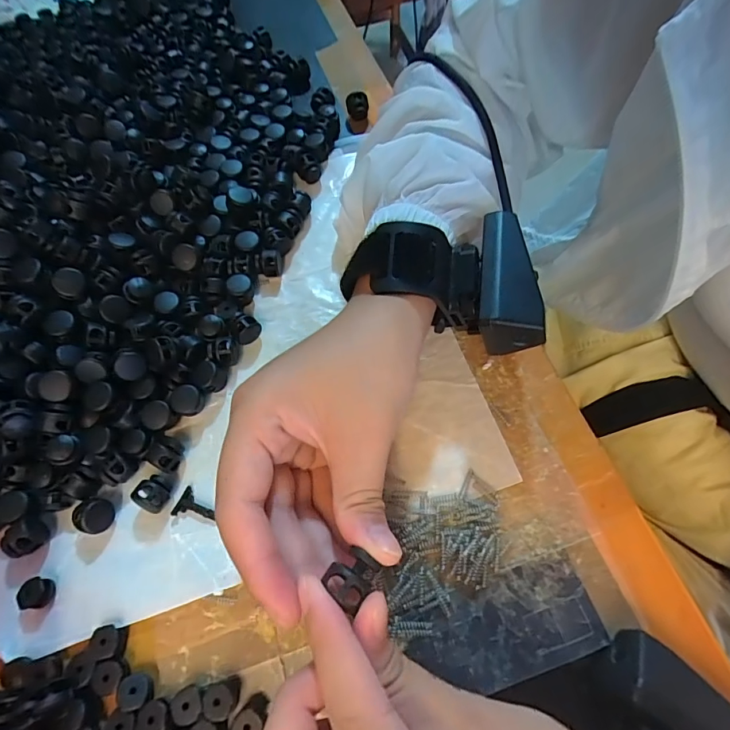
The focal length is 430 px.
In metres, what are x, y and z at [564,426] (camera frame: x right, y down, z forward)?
(0.110, 0.034, 0.239)

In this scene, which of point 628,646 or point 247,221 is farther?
point 247,221

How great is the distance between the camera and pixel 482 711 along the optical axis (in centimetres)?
13.8

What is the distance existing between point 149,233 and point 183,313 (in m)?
0.057

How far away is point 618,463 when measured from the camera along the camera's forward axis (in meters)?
0.341

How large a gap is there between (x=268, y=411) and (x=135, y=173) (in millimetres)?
203

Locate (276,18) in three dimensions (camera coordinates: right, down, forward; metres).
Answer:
(-0.095, -0.373, 0.465)

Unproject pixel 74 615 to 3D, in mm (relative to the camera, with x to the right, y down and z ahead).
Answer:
(-140, 121, 208)

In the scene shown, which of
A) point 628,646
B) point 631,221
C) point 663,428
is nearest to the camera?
point 628,646

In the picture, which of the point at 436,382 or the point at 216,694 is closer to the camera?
the point at 216,694

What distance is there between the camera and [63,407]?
0.737ft

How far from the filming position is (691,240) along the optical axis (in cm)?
19.3

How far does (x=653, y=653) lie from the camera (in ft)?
0.569

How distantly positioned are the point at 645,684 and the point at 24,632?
272 millimetres

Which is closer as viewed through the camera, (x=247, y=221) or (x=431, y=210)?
(x=431, y=210)

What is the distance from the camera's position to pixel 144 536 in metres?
0.223

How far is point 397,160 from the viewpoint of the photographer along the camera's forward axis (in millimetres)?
228

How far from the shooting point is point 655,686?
163 mm

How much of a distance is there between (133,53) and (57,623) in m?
0.404

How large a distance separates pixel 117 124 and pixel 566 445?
38.0 centimetres

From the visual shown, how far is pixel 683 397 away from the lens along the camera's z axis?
33.0cm

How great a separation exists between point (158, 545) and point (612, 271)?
0.311 meters

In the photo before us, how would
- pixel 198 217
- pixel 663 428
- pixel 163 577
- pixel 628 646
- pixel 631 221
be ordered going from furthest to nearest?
pixel 663 428 → pixel 198 217 → pixel 631 221 → pixel 163 577 → pixel 628 646
